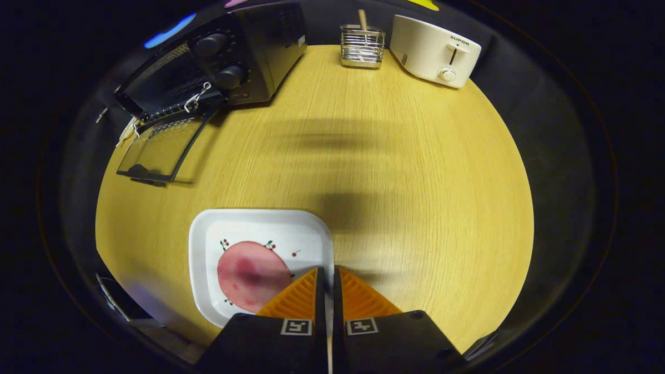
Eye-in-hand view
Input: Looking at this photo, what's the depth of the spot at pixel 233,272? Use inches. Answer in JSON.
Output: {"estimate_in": 6.0}
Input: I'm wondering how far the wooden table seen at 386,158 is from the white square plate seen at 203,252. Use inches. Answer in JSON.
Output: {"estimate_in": 10.3}
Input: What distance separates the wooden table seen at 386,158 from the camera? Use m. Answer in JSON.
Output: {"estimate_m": 0.209}
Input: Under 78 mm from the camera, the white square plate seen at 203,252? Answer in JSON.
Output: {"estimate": false}
